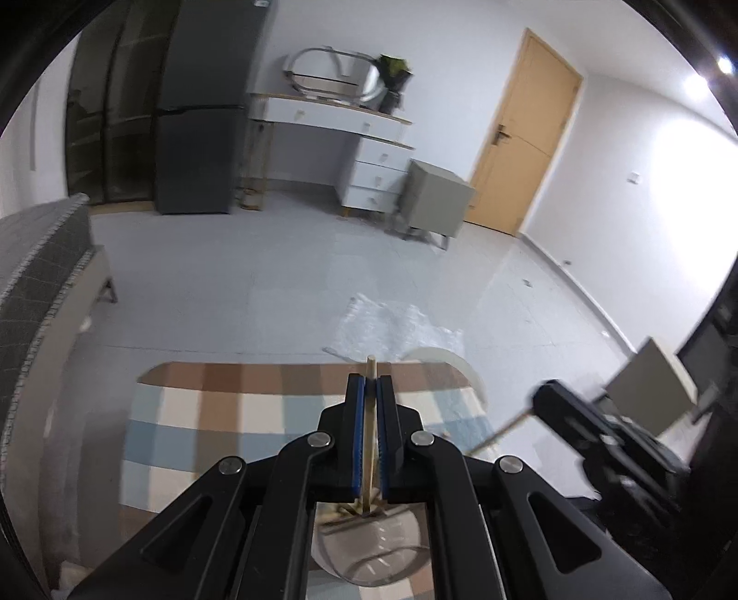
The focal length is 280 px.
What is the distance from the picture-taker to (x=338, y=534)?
19.0 centimetres

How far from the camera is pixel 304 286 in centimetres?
115.6

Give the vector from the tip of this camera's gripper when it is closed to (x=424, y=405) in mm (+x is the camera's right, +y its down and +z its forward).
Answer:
(94, 115, 320)

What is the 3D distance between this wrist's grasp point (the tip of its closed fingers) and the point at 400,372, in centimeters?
36.9

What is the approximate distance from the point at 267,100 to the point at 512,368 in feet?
5.76

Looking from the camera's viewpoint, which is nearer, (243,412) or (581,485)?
(243,412)

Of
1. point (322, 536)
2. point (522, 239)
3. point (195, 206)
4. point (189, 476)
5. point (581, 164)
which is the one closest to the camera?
point (322, 536)

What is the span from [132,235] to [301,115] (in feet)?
3.61

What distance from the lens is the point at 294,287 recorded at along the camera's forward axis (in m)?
1.13

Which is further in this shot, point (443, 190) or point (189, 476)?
point (443, 190)

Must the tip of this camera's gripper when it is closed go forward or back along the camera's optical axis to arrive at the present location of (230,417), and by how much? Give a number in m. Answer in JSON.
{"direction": "forward", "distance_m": 0.211}

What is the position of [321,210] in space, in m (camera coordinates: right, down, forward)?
(-0.312, -0.692, 1.782)

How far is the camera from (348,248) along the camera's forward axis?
1499 millimetres

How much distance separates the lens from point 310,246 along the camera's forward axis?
4.625 feet

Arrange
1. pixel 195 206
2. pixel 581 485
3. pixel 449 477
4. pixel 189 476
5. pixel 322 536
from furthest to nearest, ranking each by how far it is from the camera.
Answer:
pixel 195 206
pixel 581 485
pixel 189 476
pixel 322 536
pixel 449 477

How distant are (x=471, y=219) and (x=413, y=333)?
77.27 inches

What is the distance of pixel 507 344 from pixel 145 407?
1.36 m

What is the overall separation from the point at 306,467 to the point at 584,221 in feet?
9.86

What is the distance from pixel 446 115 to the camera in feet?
5.72

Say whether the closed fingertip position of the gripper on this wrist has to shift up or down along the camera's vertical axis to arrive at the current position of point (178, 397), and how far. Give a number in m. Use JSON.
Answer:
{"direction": "down", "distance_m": 0.084}

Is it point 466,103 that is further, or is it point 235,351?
point 466,103

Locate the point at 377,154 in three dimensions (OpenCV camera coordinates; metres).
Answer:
(0.057, -0.944, 1.488)

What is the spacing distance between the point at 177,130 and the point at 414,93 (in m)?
1.58

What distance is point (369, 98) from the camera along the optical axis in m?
1.52

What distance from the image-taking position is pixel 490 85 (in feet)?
5.19

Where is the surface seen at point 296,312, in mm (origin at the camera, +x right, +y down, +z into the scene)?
(-264, -8, 1030)

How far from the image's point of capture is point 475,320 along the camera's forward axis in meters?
1.32
